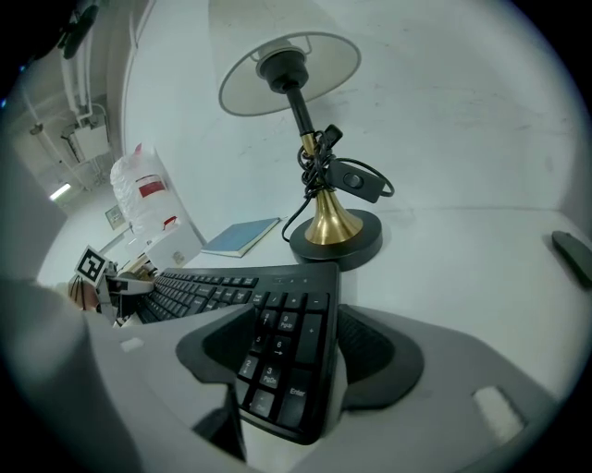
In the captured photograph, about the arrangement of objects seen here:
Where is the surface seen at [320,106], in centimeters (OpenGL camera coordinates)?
(3.9, 21.3, -18.2)

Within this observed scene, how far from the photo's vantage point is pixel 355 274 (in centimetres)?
14.6

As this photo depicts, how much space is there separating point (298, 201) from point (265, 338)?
26.6 cm

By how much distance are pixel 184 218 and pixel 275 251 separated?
0.768 m

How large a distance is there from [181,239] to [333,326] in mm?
844

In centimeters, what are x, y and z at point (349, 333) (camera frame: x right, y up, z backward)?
(3.7, -7.0, -8.5)

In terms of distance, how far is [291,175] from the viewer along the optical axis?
280mm

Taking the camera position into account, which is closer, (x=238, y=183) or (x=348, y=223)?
(x=348, y=223)

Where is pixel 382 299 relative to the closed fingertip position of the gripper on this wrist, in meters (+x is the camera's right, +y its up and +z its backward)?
(0.086, -0.007, -0.004)

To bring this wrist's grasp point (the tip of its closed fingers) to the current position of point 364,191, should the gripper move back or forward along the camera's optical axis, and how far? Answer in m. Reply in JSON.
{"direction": "forward", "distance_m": 0.022}

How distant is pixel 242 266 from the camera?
23.6 cm

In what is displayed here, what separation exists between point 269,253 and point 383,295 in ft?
0.606

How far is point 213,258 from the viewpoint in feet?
1.003

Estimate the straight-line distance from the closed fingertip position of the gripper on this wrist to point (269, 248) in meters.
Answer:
0.161

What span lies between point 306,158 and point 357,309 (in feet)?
0.516

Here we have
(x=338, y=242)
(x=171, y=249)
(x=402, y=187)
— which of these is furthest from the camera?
(x=171, y=249)

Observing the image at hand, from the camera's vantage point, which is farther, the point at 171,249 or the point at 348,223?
the point at 171,249

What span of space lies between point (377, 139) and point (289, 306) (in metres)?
0.255

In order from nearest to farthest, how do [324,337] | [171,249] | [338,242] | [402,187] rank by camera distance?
1. [324,337]
2. [338,242]
3. [402,187]
4. [171,249]

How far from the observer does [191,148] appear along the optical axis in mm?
367

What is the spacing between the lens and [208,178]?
1.334 feet

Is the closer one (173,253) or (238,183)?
(238,183)

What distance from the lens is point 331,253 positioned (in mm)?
158

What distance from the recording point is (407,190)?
0.629 ft

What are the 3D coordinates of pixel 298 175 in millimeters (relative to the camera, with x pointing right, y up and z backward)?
(3, 123, -273)

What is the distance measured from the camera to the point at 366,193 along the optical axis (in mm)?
129

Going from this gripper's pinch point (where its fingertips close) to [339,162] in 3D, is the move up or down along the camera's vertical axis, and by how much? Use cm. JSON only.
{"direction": "up", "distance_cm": 12.8}
